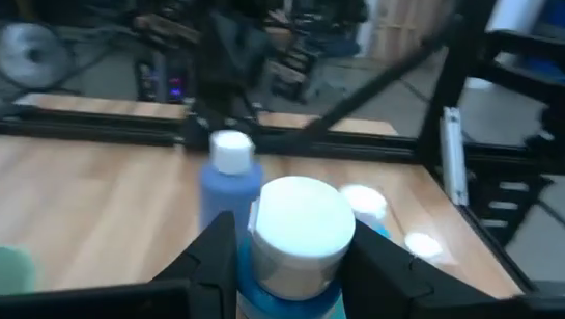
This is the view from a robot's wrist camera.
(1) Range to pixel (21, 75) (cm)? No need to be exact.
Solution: 247 centimetres
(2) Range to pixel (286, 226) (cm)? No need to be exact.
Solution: 8 centimetres
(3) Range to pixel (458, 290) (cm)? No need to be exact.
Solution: 6 centimetres
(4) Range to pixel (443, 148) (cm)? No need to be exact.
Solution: 53 centimetres
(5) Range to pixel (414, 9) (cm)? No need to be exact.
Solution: 344 centimetres
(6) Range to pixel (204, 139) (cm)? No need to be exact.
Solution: 54 centimetres
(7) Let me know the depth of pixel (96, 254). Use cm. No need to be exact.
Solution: 34 centimetres
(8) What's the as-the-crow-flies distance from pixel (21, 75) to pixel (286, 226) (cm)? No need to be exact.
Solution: 318 centimetres
